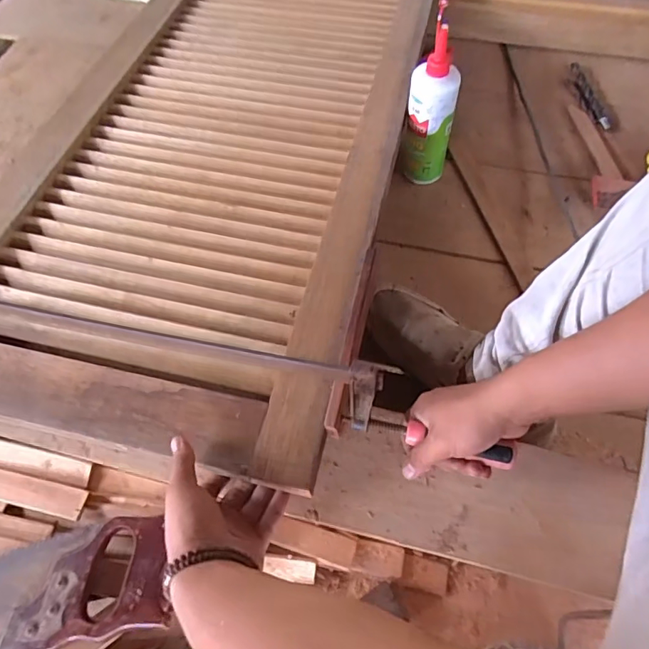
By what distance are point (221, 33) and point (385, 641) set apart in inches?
35.65

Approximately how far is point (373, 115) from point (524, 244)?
29.7 centimetres

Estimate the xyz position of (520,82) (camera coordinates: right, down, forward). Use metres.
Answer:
(0.374, -0.462, 0.890)

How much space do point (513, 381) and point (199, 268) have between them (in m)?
0.37

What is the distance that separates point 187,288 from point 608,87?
832 millimetres

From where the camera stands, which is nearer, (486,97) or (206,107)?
(206,107)

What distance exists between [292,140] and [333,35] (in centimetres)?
26.1

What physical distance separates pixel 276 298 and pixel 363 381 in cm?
19.5

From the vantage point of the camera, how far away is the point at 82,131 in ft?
2.28

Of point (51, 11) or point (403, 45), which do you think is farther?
point (51, 11)

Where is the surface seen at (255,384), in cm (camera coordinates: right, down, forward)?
(-7.2, 6.1, 51.9)

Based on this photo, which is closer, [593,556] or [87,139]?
[593,556]

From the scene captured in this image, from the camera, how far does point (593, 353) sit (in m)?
0.37

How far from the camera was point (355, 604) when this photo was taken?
27.4cm

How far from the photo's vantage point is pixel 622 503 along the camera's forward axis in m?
0.47

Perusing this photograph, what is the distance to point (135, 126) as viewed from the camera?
70.9 cm

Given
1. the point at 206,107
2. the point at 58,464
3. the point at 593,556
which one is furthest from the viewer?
the point at 206,107

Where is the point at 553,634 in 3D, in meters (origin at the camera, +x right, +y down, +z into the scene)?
(0.236, 0.317, 0.513)

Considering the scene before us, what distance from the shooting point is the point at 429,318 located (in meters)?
0.61

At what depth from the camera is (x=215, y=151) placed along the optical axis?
68.0 cm

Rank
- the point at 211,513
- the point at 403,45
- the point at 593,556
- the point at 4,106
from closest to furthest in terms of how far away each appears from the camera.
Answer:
the point at 211,513
the point at 593,556
the point at 403,45
the point at 4,106

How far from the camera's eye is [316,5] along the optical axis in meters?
0.84

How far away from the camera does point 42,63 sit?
994 millimetres
